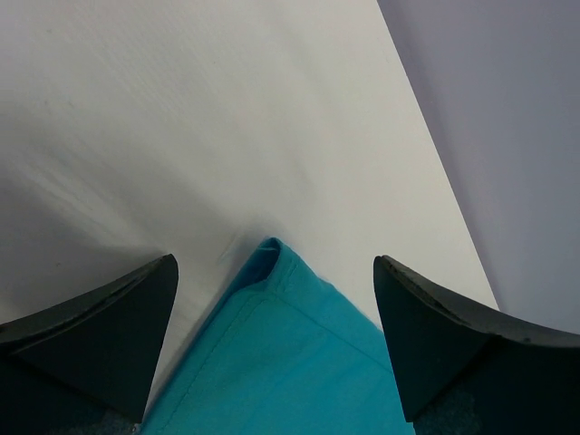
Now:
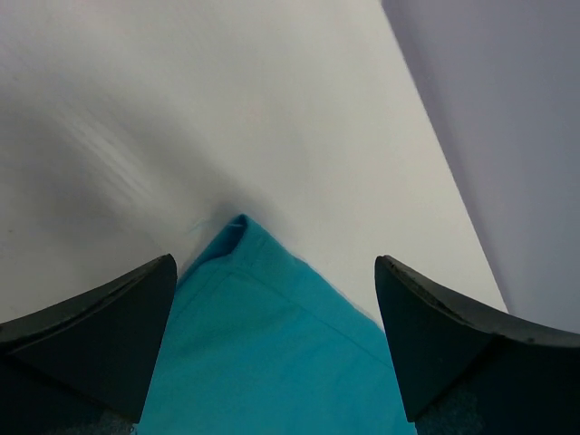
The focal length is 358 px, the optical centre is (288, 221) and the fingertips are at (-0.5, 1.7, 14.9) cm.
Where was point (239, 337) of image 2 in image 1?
[272, 367]
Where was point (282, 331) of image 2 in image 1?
[312, 357]
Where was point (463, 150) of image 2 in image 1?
[463, 162]
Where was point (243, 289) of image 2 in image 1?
[275, 316]
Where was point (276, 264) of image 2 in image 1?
[305, 288]
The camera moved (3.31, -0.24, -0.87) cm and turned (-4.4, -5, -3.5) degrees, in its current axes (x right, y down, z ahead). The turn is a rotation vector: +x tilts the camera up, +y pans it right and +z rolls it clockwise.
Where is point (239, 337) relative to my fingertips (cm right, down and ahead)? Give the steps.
Match in image 1: (272, 367)
Lens distortion: small
Without the rotation = (272, 367) rotated by (4.4, 5, 3.5) degrees = (295, 335)
Shift in x = 295 - 239 = 56 px
Pixels from centre = 295 - 288 = 7 px
Depth = (focal length * move right - pixels from centre * move ahead) / shift = (358 * 3.31 - 7 * (-0.87)) / 56 = (1184.98 - (-6.09)) / 56 = 1191.07 / 56 = 21.3 cm
Right of the camera = (x - centre x) * depth / focal length = (239 - 288) * 21.3 / 358 = -2.9 cm
Down from the camera = (y - centre y) * depth / focal length = (337 - 221) * 21.3 / 358 = 6.9 cm
From the fingertips = (right, down, depth) - fingertips = (-2.9, 6.9, 21.3) - (-0.5, 1.7, 14.9) = (-2.4, 5.2, 6.4) cm
Would closing now pinch that exact spot? no
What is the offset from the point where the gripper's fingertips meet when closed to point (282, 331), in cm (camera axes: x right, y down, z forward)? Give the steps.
Match in image 1: (312, 357)
Lens distortion: small
Without the rotation = (312, 357) rotated by (4.4, 5, 3.5) degrees = (335, 330)
Shift in x = 335 - 282 = 53 px
Pixels from centre = 335 - 288 = 47 px
Depth = (focal length * move right - pixels from centre * move ahead) / shift = (358 * 3.31 - 47 * (-0.87)) / 53 = (1184.98 - (-40.89)) / 53 = 1225.87 / 53 = 23.1 cm
Right of the camera = (x - centre x) * depth / focal length = (282 - 288) * 23.1 / 358 = -0.4 cm
Down from the camera = (y - centre y) * depth / focal length = (331 - 221) * 23.1 / 358 = 7.1 cm
From the fingertips = (right, down, depth) - fingertips = (-0.4, 7.1, 23.1) - (-0.5, 1.7, 14.9) = (0.1, 5.4, 8.2) cm
Would closing now pinch that exact spot? no
